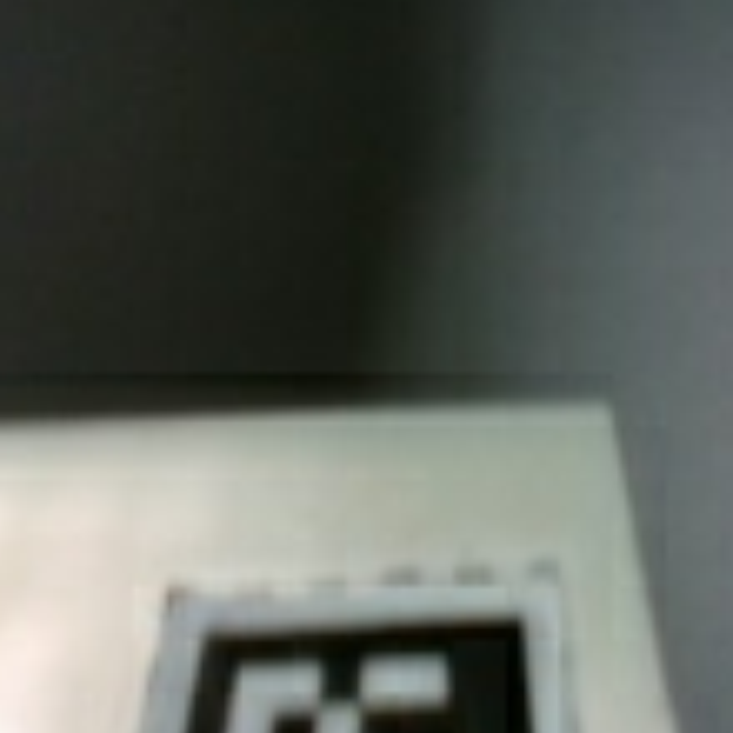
Could you estimate how far point (36, 343) is from the camera? I need it in metres. A rough figure will do. Approximately 0.12 meters
How far off is point (676, 56) from whoever took this picture? I need it in metres. A rough figure will do. Approximately 0.11 meters
Length of the straight line joining point (483, 216) and point (76, 216)? I need it in metres. A rough figure will do. Approximately 0.04 meters
Distance from point (449, 63) to point (36, 343)? I need it in metres. A rough figure will do. Approximately 0.05 meters
Not the pixel distance, the real one: how far is point (676, 56) from point (289, 83)? I need it in metres. A rough figure will do. Approximately 0.04 meters
Could you estimate how far point (449, 63) is from the camera? I need it in metres. A rough figure will do. Approximately 0.11 meters
Does the gap between the lens and point (289, 83) exceed 0.08 meters? Yes
